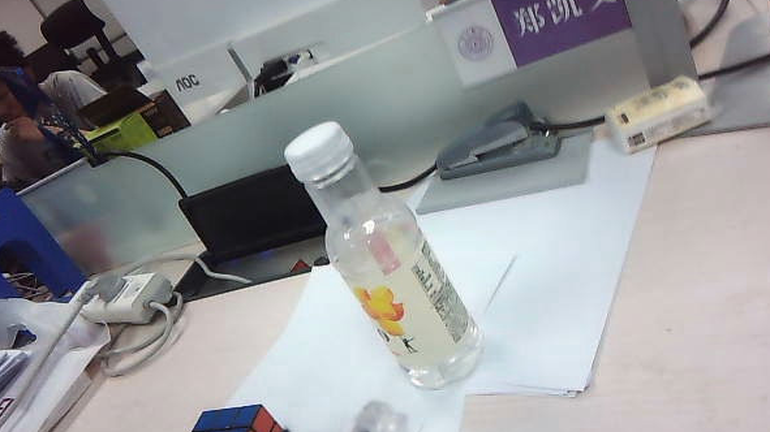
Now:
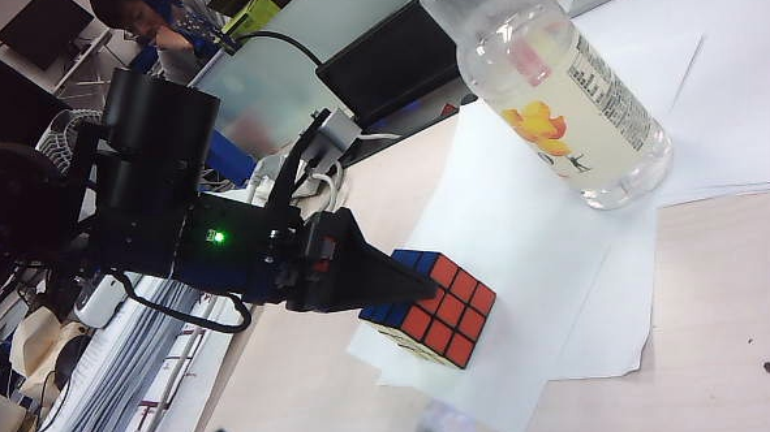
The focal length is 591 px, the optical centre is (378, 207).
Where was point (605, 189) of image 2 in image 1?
[426, 370]
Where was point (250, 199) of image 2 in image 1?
[73, 317]
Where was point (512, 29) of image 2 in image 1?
[375, 225]
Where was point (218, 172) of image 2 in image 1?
[36, 278]
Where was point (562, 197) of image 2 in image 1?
[390, 371]
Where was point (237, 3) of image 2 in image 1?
[110, 115]
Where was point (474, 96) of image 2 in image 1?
[327, 261]
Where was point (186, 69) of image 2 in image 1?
[31, 164]
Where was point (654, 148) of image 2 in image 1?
[469, 342]
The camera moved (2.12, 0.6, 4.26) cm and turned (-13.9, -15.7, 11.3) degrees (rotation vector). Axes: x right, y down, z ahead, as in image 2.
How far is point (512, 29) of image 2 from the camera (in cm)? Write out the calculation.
Same point in image 1: (375, 225)
Lens distortion: small
Corrected for the turn = (375, 225) rotated by (13.9, 15.7, -11.3) degrees = (532, 61)
Shift in y = 61 - 29 = 32 px
Pixels from centre = 61 - 207 = -146 px
Depth = (focal length * move down - pixels from centre * move ahead) / shift = (591 * 0.6 - (-146) * 4.26) / 32 = (354.6 - (-621.96)) / 32 = 976.56 / 32 = 30.5 cm
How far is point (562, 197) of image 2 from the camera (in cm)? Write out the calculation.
Same point in image 1: (390, 371)
Lens distortion: small
Corrected for the turn = (390, 371) rotated by (13.9, 15.7, -11.3) degrees = (572, 206)
Shift in x = 572 - 562 = 10 px
Pixels from centre = 572 - 378 = 194 px
Depth = (focal length * move right - pixels from centre * move ahead) / shift = (591 * 2.12 - 194 * 4.26) / 10 = (1252.92 - 826.44) / 10 = 426.48 / 10 = 42.6 cm
